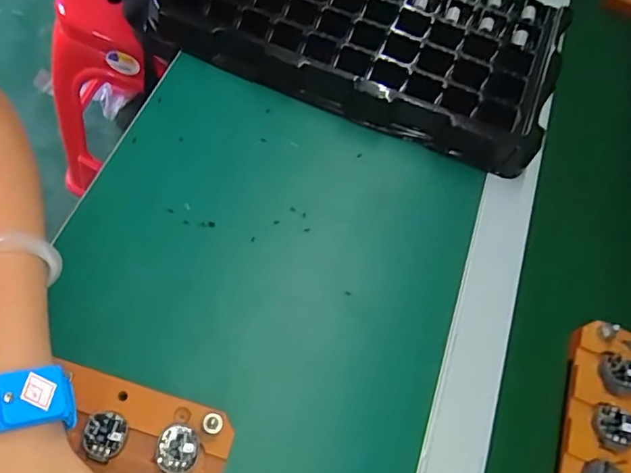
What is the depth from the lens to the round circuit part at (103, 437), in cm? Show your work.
Edges: (103, 411), (103, 464)
Real size across the line of sight ~ 3.2 cm
Size in the image = 464 - 411 = 53 px
Focal length ~ 530 px
Depth = focal length * real size / size in the image = 530 * 3.2 / 53 = 32.0 cm
